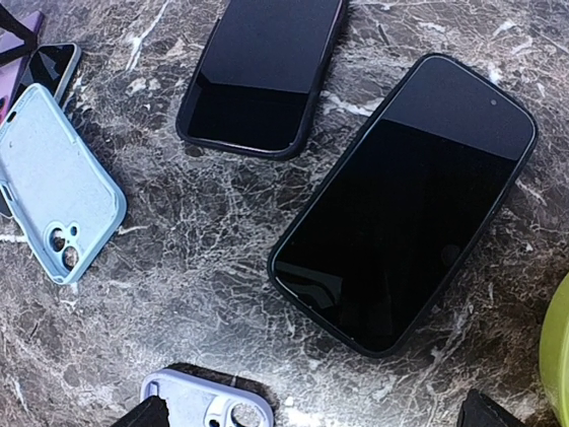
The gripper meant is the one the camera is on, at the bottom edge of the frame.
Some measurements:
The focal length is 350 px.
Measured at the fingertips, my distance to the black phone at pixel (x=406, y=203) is 10.3cm.
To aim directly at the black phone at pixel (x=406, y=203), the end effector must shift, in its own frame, up.
